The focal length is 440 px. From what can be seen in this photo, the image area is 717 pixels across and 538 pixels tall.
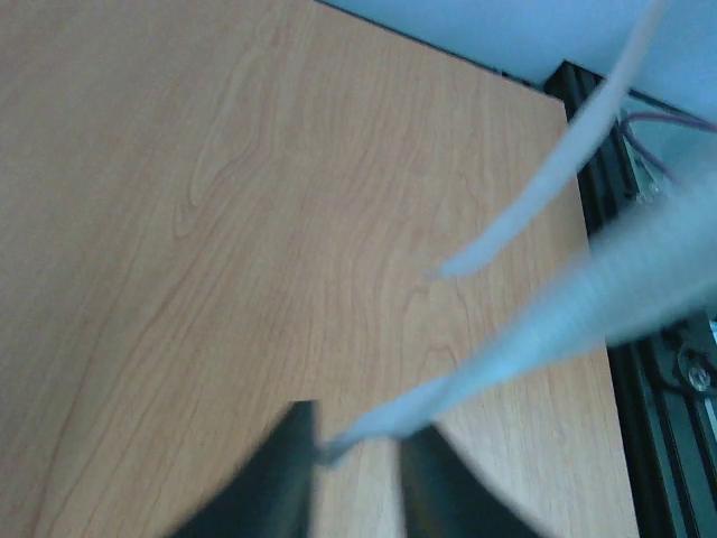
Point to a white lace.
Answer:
(469, 377)

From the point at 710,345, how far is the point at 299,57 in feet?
1.38

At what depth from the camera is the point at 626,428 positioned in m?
0.31

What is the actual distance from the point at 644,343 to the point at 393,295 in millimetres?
201

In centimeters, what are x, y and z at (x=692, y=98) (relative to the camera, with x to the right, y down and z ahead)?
(44.8, -22.9, 57.3)

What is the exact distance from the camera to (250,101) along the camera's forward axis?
35.0 cm

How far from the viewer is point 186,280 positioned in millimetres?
258

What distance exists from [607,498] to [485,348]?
4.55 inches

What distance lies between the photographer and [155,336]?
237 mm

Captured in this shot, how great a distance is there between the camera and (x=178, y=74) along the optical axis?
341 mm

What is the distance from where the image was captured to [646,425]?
0.998ft

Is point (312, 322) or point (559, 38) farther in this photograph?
point (559, 38)

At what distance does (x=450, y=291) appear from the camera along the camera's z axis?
314mm

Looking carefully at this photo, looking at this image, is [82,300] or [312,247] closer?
[82,300]

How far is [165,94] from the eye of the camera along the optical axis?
1.069 ft

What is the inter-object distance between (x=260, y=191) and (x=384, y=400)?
0.540 ft

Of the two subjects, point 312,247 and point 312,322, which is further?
point 312,247

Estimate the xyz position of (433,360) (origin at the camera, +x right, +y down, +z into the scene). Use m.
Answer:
(0.051, 0.057, 0.282)
